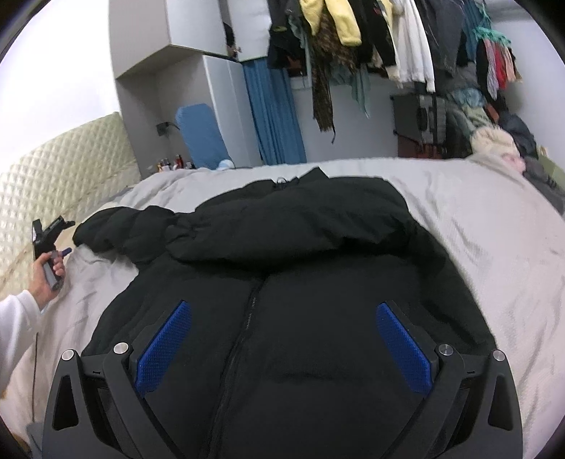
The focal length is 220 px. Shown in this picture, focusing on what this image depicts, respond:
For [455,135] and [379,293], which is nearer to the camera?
[379,293]

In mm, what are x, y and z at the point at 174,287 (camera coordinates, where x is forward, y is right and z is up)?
(323, -176, -93)

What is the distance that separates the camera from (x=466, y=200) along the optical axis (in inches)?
17.06

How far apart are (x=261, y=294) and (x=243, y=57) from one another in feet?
6.906

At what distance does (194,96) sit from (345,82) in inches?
44.68

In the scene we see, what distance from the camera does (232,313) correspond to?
0.254 metres

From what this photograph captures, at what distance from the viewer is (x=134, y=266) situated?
0.444 m

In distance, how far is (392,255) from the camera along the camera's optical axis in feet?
0.974

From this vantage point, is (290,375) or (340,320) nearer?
(290,375)

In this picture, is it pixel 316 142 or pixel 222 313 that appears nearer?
pixel 222 313

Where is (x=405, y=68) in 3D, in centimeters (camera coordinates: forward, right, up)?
(91.6, 73.9, 97.9)

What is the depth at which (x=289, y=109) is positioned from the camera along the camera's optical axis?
1.866 meters

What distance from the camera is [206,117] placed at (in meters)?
1.142

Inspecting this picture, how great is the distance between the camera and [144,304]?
299 mm

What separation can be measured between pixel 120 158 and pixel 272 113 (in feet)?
4.629

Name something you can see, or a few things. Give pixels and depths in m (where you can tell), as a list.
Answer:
- grey bedspread [482, 220]
- black padded jacket [301, 285]: 0.280 m

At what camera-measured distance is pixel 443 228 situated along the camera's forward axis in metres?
0.363

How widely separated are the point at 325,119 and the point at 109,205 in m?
1.255
